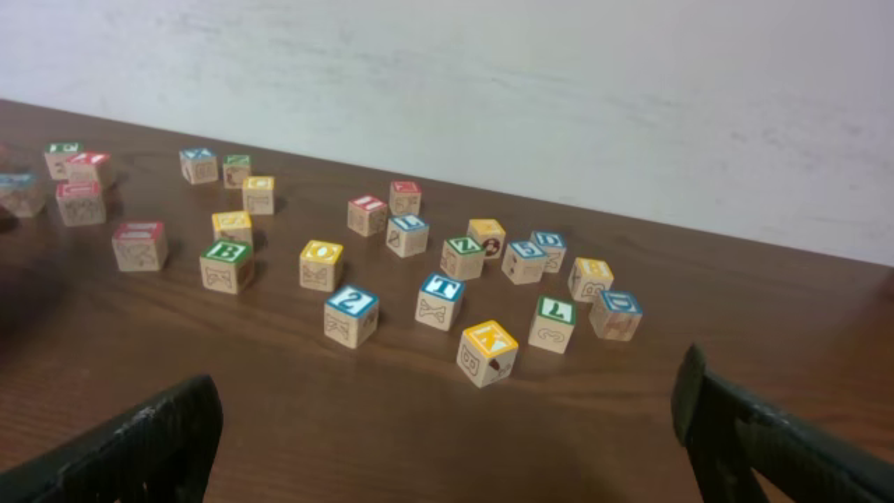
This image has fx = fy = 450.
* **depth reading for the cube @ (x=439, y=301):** 35.0 centimetres
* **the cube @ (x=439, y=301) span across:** 3.3 centimetres
